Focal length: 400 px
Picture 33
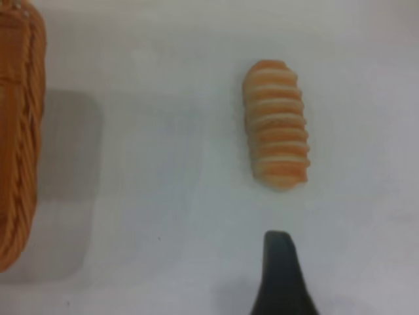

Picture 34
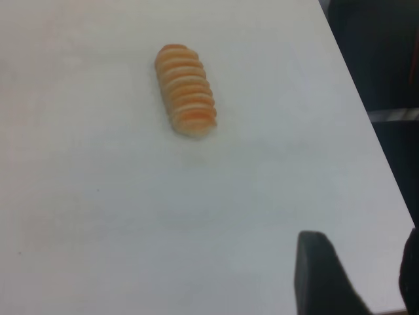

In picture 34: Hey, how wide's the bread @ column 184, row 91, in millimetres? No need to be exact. 64 mm wide.
